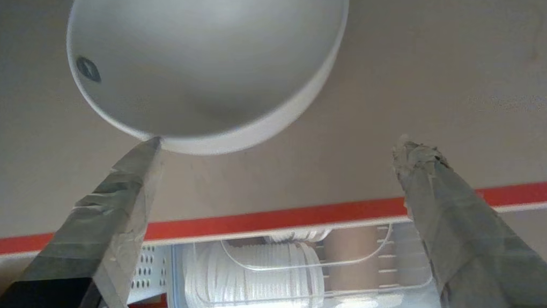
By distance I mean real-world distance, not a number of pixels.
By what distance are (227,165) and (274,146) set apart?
2.7 centimetres

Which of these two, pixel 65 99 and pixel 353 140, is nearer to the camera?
pixel 353 140

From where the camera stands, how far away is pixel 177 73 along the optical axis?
0.597 feet

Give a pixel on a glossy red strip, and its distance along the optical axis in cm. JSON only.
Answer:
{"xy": [285, 219], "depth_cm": 17.2}

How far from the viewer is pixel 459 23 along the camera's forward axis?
0.195m

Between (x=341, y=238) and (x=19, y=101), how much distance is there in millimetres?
330

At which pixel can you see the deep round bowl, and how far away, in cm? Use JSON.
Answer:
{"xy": [208, 60], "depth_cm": 19.0}

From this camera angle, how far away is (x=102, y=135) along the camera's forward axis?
0.670 feet

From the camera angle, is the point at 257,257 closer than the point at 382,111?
No

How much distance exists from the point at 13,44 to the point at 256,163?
0.658 feet

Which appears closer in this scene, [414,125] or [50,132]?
[414,125]

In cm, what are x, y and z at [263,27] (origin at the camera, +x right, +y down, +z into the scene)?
(-0.6, -6.7, 18.6)

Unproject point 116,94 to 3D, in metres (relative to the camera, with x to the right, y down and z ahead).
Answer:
(-0.069, -0.026, 0.150)

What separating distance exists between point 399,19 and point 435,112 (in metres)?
0.059

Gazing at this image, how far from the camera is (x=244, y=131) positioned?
0.129 m

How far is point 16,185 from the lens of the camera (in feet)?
0.655

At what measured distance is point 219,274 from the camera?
1.191 ft

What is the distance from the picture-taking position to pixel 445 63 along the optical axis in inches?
7.43

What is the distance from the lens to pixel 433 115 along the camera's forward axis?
0.181 meters
